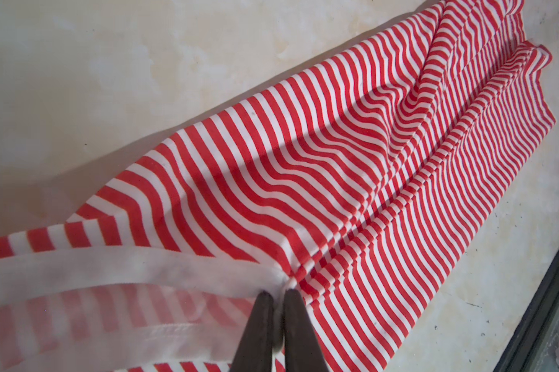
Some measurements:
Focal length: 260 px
| end effector approach distance the fabric @ x=332, y=190 | 74 millimetres. |
| sideways and up-down end effector shift to the fabric @ x=332, y=190 | Right 36 millimetres; up 3 millimetres. |
